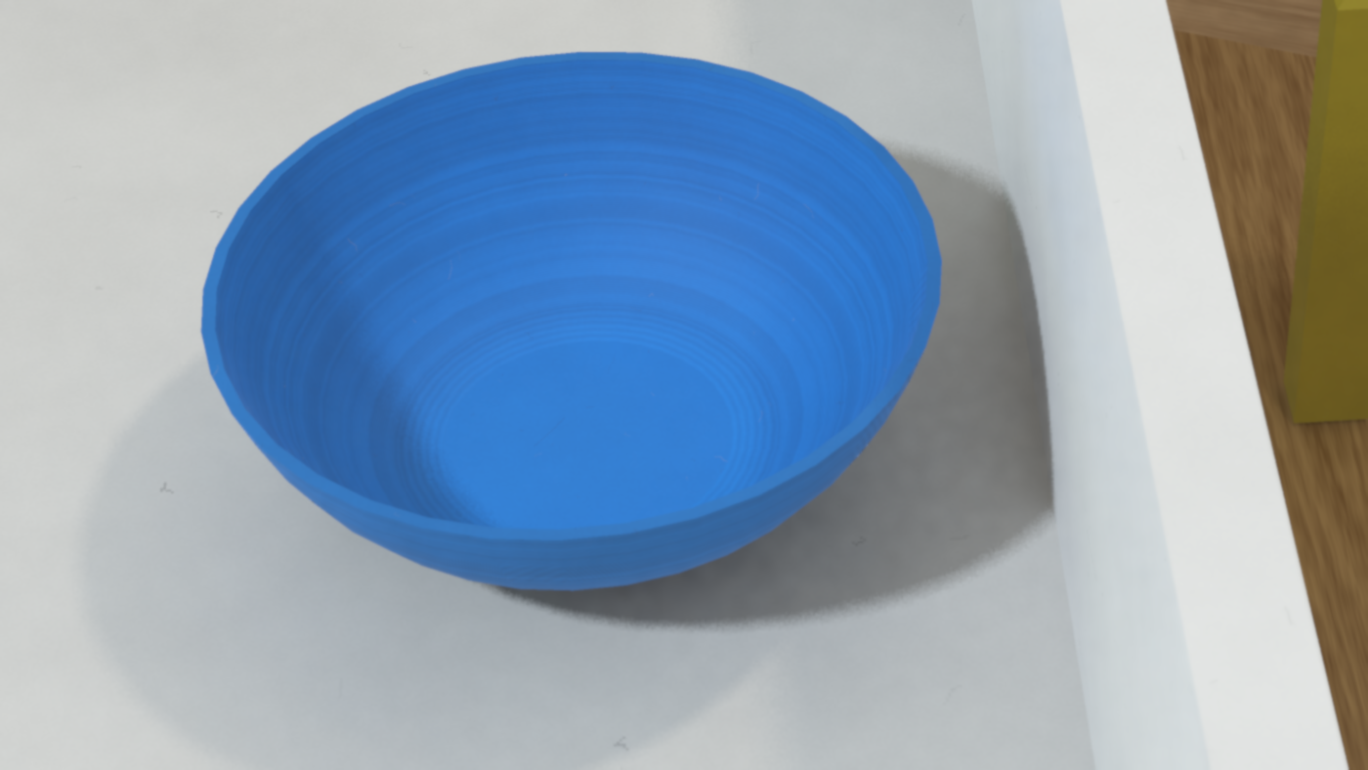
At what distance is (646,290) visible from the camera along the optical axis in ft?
2.384

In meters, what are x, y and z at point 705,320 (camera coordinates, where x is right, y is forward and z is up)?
(0.005, 0.720, 0.015)

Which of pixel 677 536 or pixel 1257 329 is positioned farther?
pixel 1257 329

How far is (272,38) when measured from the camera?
0.821 meters

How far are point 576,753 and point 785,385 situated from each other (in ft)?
0.355

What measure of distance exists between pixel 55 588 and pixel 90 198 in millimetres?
133

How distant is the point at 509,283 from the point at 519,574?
0.390ft

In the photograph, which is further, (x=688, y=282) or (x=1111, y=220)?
(x=688, y=282)

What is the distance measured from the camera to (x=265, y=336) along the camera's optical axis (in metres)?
0.683

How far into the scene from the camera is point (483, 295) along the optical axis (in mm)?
725

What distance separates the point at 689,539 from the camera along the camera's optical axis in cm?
61.8

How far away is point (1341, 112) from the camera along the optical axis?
1828 millimetres

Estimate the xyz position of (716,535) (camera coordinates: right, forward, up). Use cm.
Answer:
(0.6, 62.2, -3.0)

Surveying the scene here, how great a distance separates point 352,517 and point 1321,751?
22.8 cm

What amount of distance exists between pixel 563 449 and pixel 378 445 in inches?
1.60

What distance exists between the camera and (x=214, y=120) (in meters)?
0.797

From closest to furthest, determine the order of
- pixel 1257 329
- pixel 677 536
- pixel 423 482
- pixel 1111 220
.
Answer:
pixel 1111 220, pixel 677 536, pixel 423 482, pixel 1257 329

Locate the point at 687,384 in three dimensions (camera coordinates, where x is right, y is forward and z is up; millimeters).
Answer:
(1, 709, 0)

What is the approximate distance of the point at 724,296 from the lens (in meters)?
0.720

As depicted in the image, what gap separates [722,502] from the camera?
61.3 cm

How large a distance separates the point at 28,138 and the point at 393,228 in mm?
129

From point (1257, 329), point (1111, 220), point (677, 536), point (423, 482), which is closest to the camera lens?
point (1111, 220)

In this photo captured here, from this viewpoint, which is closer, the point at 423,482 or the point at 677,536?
the point at 677,536
